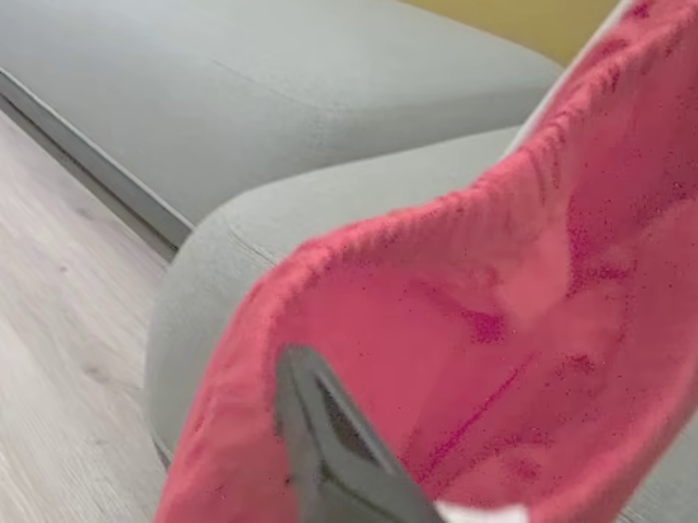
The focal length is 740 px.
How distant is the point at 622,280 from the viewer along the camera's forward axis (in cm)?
19.2

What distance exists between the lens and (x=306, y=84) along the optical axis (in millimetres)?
918

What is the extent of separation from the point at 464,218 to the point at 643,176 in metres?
0.05

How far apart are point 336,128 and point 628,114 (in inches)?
28.38

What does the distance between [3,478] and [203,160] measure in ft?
1.60

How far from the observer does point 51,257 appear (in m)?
1.09

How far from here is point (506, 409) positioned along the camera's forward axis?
184 mm

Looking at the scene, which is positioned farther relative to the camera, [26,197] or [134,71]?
[26,197]

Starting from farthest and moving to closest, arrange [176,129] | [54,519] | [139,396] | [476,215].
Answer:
1. [176,129]
2. [139,396]
3. [54,519]
4. [476,215]

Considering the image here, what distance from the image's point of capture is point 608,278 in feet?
0.63

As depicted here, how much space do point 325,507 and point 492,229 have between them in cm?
8.8

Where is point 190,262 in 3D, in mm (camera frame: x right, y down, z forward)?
(-134, 0, 616)

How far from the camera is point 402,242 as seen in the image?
0.502ft

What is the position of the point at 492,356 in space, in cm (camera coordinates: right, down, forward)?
(3.1, 2.2, 18.2)

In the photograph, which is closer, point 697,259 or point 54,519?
point 697,259

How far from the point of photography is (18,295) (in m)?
0.99

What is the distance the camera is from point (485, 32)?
127.9 centimetres
